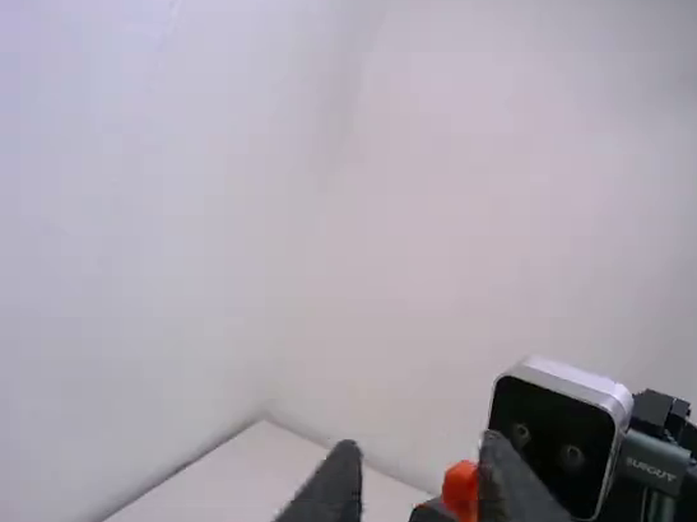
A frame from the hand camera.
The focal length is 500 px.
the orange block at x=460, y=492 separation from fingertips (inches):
0.4
